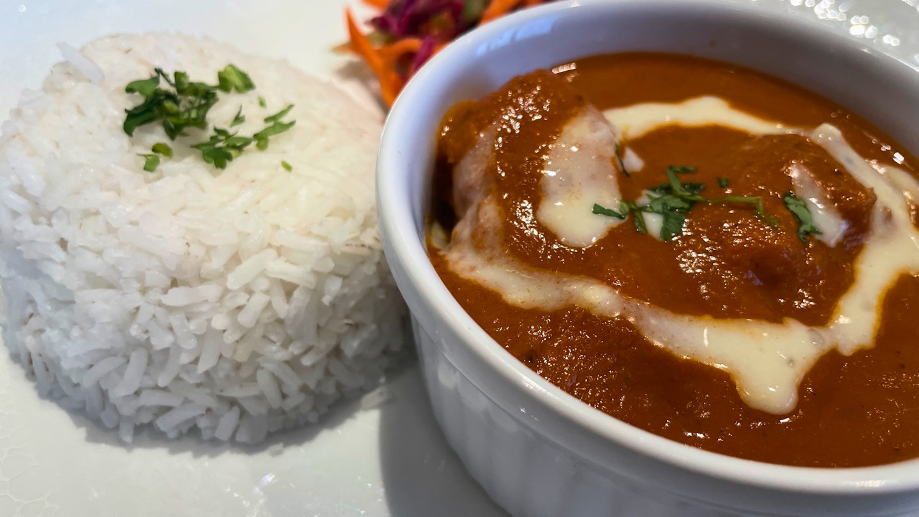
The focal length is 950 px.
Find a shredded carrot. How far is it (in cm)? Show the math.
Location: (381, 58)
Edge pixels: (346, 9), (402, 87)
Size in pixels = sqrt((402 - 346)**2 + (87 - 9)**2) = 96 px
Actual size ~ 2.2 cm
Distance = focal length * actual size / size in pixels = 950 * 2.2 / 96 = 21.8 cm
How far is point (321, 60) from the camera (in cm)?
22.2
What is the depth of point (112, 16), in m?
0.22
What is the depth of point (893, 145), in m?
0.16
